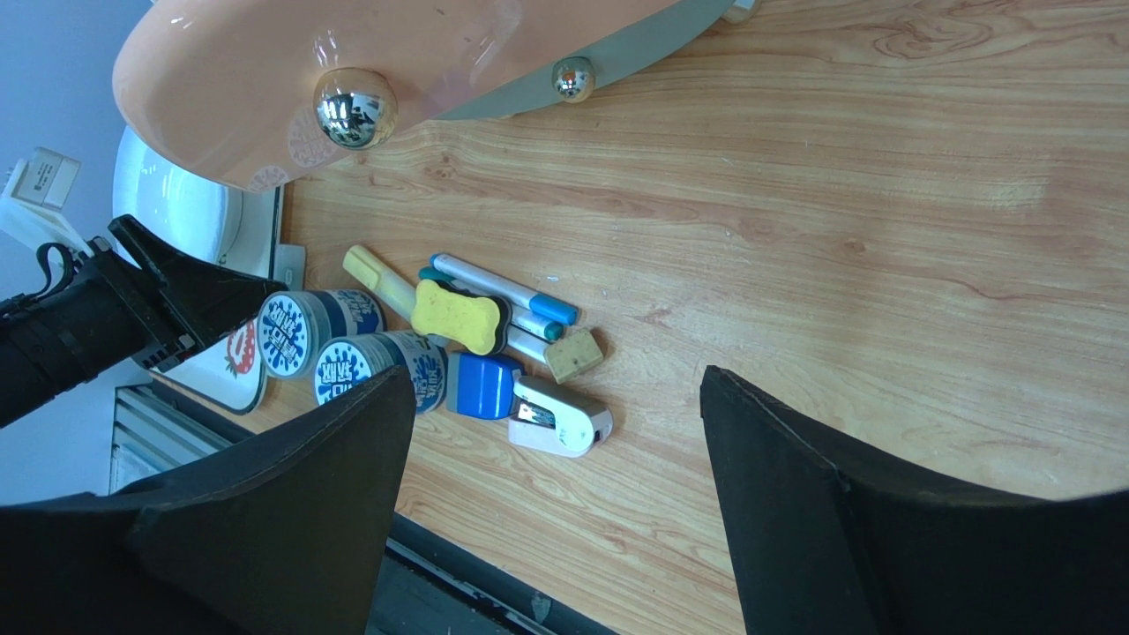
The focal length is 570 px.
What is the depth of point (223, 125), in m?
0.17
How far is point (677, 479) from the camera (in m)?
0.33
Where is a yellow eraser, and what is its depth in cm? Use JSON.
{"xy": [464, 318], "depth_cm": 37.2}
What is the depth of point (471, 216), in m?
0.40
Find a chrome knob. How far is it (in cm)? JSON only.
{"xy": [355, 98], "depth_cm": 15.3}
